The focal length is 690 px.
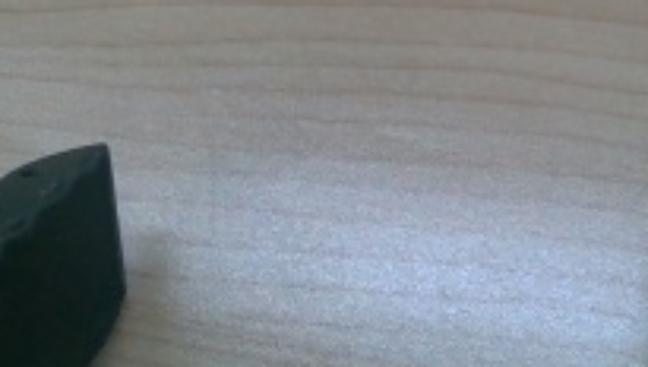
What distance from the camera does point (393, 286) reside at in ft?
0.34

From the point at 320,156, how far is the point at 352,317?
2.6 cm

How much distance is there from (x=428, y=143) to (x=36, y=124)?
0.07m

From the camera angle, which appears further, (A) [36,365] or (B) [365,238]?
(B) [365,238]

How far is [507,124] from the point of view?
0.11 metres

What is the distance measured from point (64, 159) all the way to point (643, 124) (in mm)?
88

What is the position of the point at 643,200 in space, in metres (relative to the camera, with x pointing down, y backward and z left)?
(0.003, -0.105, -0.050)

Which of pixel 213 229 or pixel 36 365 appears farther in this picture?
pixel 213 229

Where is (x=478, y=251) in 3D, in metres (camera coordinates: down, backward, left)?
(0.010, -0.103, -0.024)

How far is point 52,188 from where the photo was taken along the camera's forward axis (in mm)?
74

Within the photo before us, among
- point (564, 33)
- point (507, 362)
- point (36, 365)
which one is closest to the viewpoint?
point (36, 365)

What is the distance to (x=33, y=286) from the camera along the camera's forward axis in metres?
0.07

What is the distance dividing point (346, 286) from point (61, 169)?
0.04 meters

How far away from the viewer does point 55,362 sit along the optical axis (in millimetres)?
74

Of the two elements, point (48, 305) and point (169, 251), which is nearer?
point (48, 305)

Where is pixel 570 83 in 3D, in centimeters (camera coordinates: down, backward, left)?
(-1.7, -11.4, -4.2)

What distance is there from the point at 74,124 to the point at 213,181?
26 mm

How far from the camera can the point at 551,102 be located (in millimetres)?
113

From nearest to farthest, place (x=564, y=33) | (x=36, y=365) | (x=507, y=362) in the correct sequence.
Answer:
(x=36, y=365) < (x=507, y=362) < (x=564, y=33)

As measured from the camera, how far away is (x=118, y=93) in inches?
4.64

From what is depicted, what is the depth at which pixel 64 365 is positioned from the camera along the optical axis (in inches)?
2.99

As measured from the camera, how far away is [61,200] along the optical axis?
73 mm
